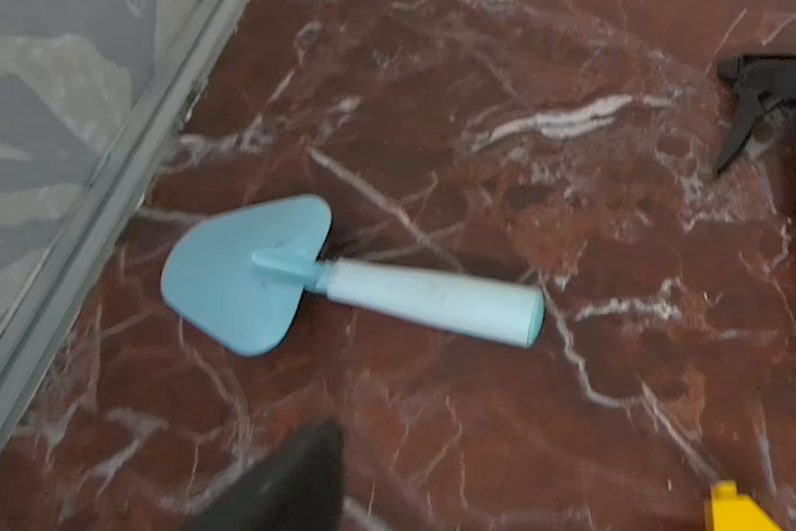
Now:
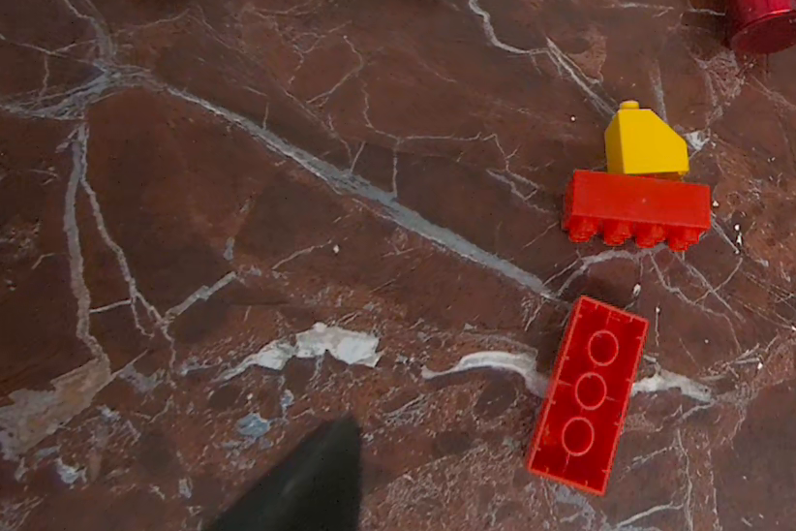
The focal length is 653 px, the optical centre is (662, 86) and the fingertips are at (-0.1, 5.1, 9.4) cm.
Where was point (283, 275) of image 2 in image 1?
out of view
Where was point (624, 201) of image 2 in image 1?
out of view
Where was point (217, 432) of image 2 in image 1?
out of view
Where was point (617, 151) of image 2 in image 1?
out of view
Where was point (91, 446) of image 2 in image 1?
out of view
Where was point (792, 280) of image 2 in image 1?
out of view
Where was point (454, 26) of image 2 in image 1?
[550, 378]
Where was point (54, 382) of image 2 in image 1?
out of view
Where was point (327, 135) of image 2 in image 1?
[425, 518]
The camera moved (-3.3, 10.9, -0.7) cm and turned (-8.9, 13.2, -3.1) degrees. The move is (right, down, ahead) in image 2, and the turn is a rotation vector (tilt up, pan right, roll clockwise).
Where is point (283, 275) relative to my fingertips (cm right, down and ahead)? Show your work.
In image 1: out of view, so can't triangulate
Depth ≈ 26.8 cm
Right of the camera ≈ -15.6 cm
Down from the camera ≈ 7.3 cm
From the fingertips = (right, down, depth) - fingertips = (-15.6, 7.3, 26.8) - (-0.1, 5.1, 9.4) = (-15.5, 2.2, 17.4) cm
Is that point where the fingertips would close? no
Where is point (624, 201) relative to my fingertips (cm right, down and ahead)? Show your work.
In image 1: out of view, so can't triangulate
Depth ≈ 28.9 cm
Right of the camera ≈ -1.7 cm
Down from the camera ≈ 4.8 cm
From the fingertips = (right, down, depth) - fingertips = (-1.7, 4.8, 28.9) - (-0.1, 5.1, 9.4) = (-1.6, -0.3, 19.5) cm
Is that point where the fingertips would close? no
